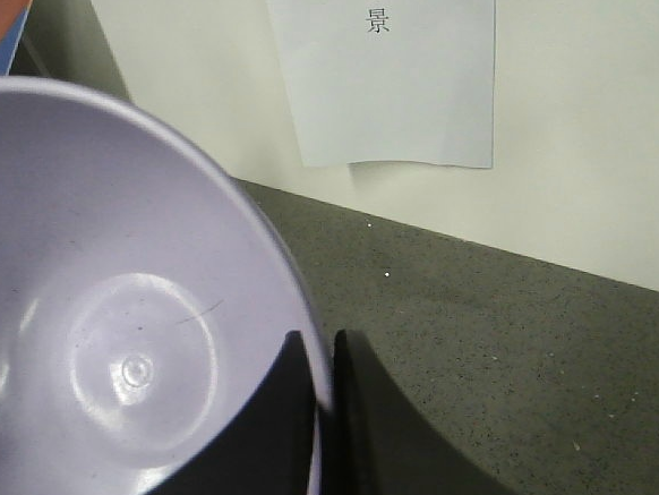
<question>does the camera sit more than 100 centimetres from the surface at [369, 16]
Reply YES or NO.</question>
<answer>NO</answer>
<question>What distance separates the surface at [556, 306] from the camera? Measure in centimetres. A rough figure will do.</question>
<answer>55 centimetres</answer>
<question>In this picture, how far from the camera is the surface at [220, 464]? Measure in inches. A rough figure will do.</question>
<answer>3 inches</answer>
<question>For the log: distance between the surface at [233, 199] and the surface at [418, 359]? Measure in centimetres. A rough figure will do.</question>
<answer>45 centimetres</answer>
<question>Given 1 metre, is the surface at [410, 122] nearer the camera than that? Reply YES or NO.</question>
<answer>YES</answer>
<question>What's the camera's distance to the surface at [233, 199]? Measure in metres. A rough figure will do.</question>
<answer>0.11 metres</answer>
